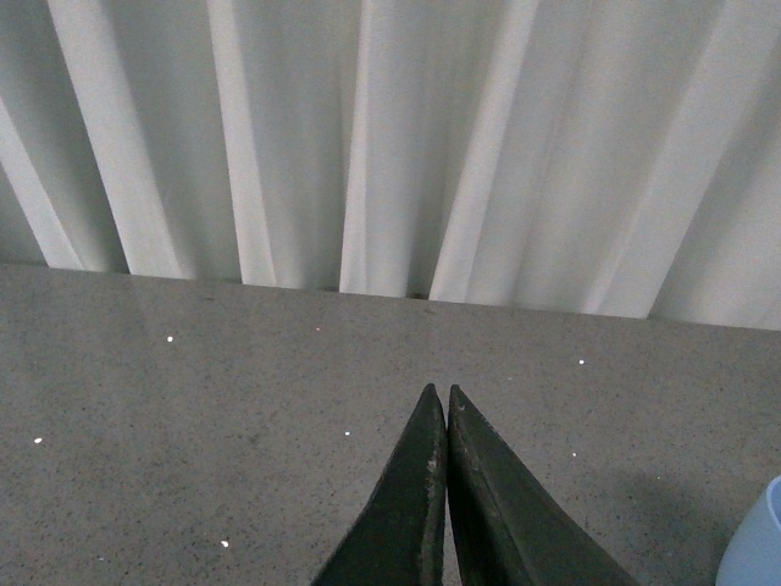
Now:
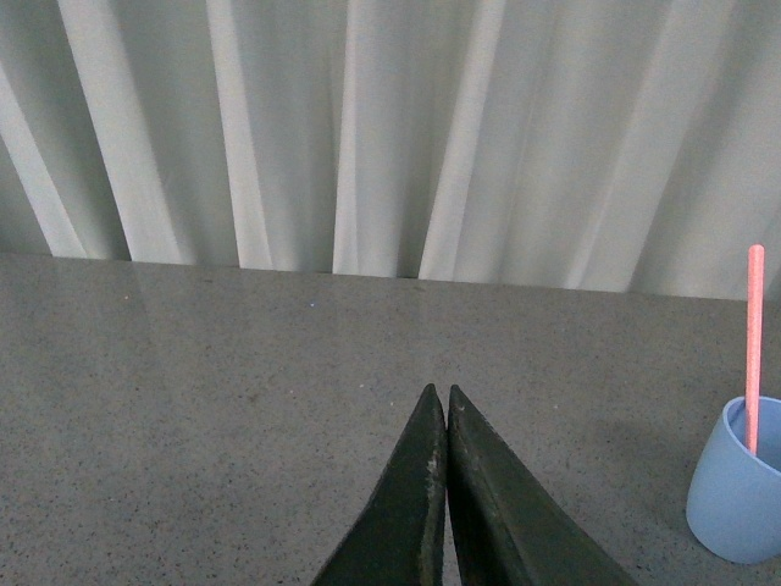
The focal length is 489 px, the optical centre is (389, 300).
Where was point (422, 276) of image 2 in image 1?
[433, 297]
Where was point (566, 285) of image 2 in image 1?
[585, 310]
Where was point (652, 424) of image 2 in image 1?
[677, 476]
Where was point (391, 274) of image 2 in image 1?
[400, 294]
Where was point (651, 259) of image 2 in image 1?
[675, 284]
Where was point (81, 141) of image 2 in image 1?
[75, 150]
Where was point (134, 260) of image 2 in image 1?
[133, 273]
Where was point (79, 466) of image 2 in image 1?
[68, 518]
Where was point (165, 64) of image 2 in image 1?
[163, 72]
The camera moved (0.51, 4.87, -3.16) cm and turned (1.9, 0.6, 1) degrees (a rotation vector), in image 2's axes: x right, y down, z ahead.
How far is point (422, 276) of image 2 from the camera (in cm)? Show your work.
Same point in image 1: (433, 297)
Lens distortion: small
Corrected for the turn = (433, 297) rotated by (-1.9, -0.6, -1) degrees = (428, 312)
Disparity in y = 312 - 276 = 36 px
Pixels from centre = 312 - 300 = 12 px
Depth = (focal length * move down - pixels from centre * move ahead) / disparity = (489 * 4.87 - 12 * (-3.16)) / 36 = (2381.43 - (-37.92)) / 36 = 2419.35 / 36 = 67.2 cm
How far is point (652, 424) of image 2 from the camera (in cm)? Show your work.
Same point in image 1: (677, 476)
Lens distortion: small
Corrected for the turn = (677, 476) rotated by (-1.9, -0.6, -1) degrees = (677, 488)
Disparity in y = 488 - 424 = 64 px
Pixels from centre = 488 - 300 = 188 px
Depth = (focal length * move down - pixels from centre * move ahead) / disparity = (489 * 4.87 - 188 * (-3.16)) / 64 = (2381.43 - (-594.08)) / 64 = 2975.51 / 64 = 46.5 cm
